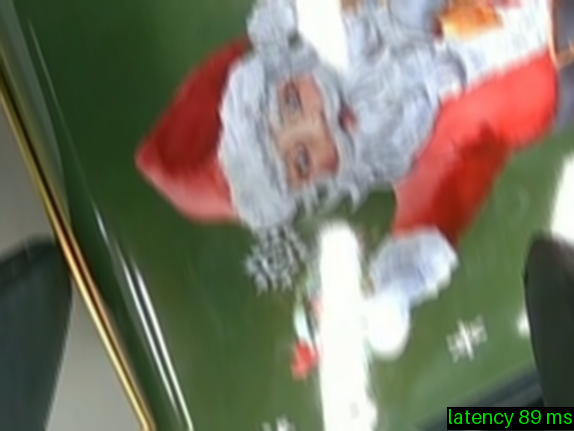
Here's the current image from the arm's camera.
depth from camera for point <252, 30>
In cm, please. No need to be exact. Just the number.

15

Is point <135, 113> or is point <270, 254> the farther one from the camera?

point <270, 254>

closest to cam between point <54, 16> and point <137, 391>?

point <54, 16>

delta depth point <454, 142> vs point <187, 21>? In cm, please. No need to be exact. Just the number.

4

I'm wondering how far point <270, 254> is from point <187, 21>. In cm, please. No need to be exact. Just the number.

5

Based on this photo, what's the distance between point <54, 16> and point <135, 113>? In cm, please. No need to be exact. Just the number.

2

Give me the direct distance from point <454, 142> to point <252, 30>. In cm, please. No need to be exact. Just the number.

5

